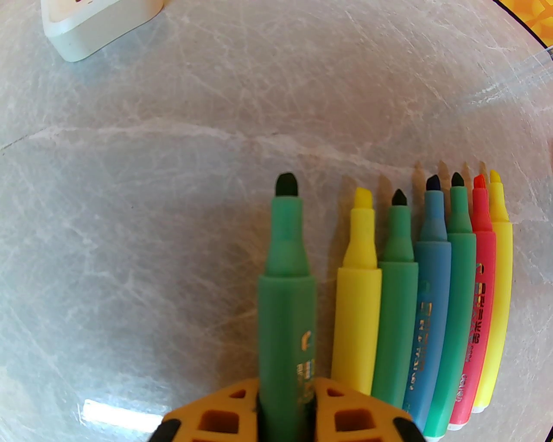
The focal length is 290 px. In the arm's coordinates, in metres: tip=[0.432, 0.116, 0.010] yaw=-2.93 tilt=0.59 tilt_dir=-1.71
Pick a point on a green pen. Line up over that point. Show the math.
Green pen: pixel (285, 302)
Where the gripper would land: (286, 381)
Error right in the picture ≈ -0.006 m
Error up in the picture ≈ 0.032 m
Picture right, in the arm's axes = (cos(yaw), sin(yaw)) = (cos(-2.93), sin(-2.93)) = (-0.978, -0.210)
Picture up, in the arm's axes = (-sin(yaw), cos(yaw)) = (0.210, -0.978)
Move = error right · picture right + error up · picture up = -0.006 · (-0.978, -0.210) + 0.032 · (0.210, -0.978) = (0.013, -0.030) m
Goal = tip + move = (0.432, 0.116) + (0.013, -0.030) = (0.445, 0.086) m
Distance to move = √(0.013² + (-0.030)²) = 0.033 m
Lined up already (within 0.02 m)? 0.033 ≥ 0.02, so no
